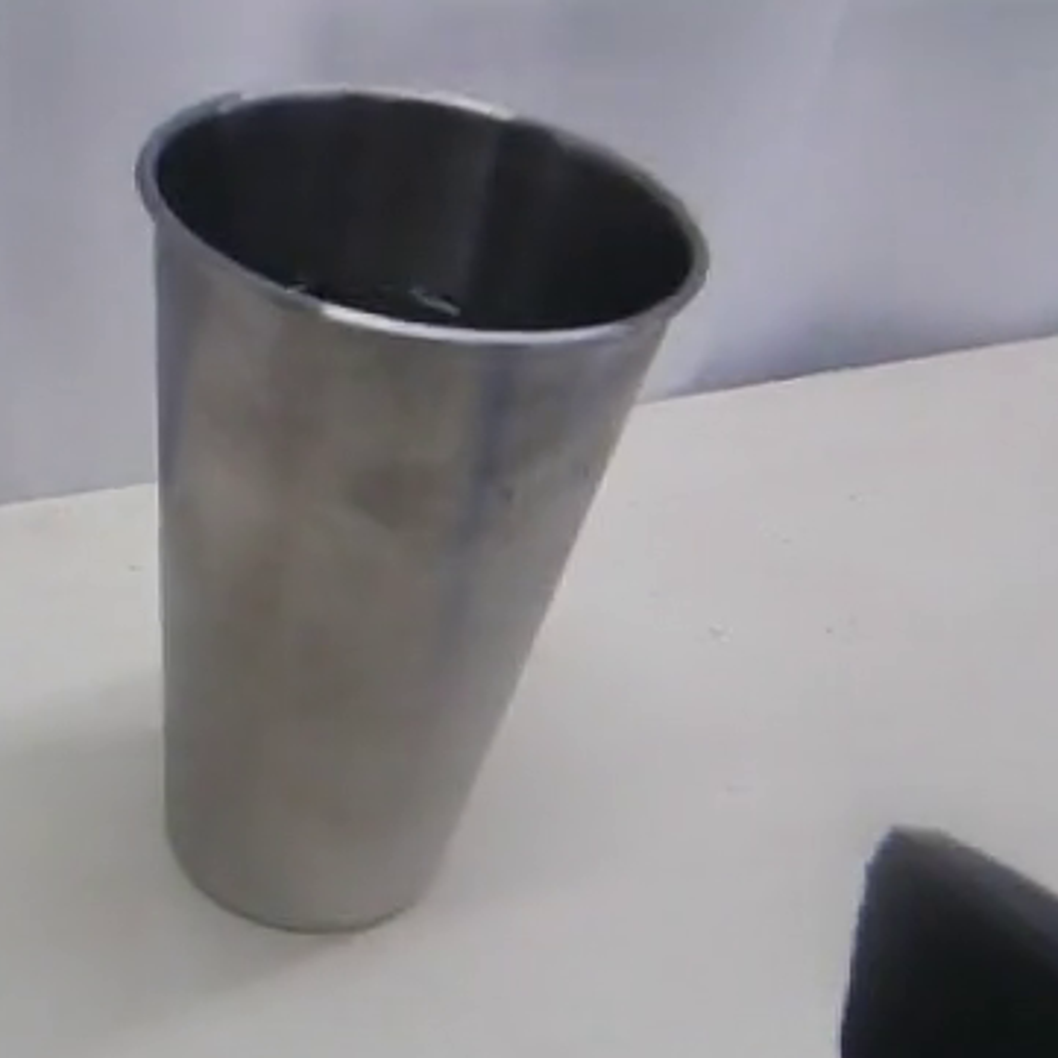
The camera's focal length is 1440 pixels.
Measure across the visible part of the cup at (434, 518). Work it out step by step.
Physical size ~ 14.2 cm
Endpoints: (415, 97), (449, 838)
Size in pixels = sqrt((449 - 415)**2 + (838 - 97)**2) = 742 px
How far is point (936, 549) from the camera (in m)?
0.44
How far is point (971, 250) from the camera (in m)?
0.52
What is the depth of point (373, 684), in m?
0.24
